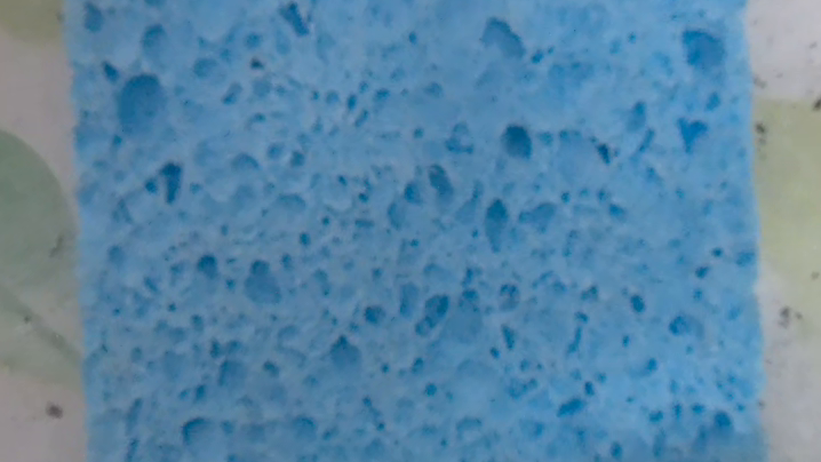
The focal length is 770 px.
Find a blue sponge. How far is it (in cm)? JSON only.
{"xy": [421, 355], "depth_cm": 8.4}
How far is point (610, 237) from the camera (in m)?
0.09
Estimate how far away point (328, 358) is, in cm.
8.4
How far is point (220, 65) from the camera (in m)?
0.08
